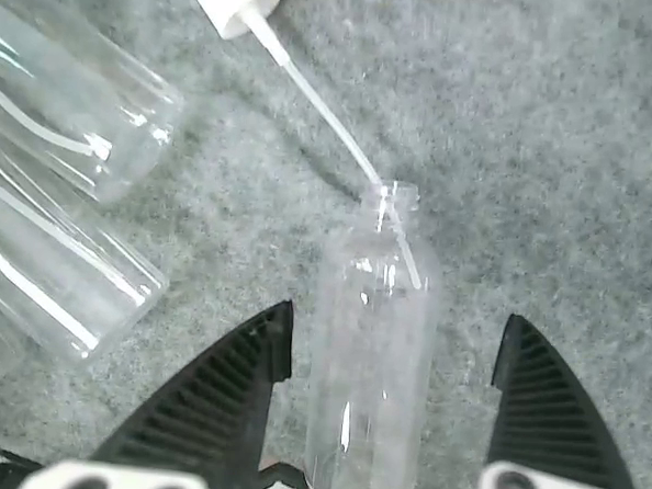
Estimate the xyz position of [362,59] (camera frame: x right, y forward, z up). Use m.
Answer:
(0.012, 0.167, 0.063)

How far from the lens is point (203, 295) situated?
188 millimetres

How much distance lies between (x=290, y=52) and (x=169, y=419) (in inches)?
4.88

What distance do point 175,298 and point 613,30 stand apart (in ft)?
0.59

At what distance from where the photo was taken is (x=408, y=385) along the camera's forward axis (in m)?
0.19

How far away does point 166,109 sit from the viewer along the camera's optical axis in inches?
6.78

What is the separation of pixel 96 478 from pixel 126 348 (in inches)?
4.99

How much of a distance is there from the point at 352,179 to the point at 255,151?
0.04 meters

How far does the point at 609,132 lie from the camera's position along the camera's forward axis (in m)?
0.17

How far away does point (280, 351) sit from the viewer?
0.402ft

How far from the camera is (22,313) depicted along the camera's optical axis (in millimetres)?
191

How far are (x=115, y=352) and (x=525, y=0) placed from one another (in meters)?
0.19

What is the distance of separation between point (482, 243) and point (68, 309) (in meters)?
0.16

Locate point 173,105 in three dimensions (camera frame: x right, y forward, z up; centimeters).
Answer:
(-5.2, 17.2, 4.8)

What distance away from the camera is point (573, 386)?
0.10 metres

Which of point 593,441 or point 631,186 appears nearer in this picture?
point 593,441

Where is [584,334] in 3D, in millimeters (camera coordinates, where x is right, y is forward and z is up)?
(100, 189, -35)

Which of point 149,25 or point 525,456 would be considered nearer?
point 525,456

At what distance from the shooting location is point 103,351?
0.19 meters

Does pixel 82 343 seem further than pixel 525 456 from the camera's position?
Yes

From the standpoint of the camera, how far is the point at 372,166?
175 mm
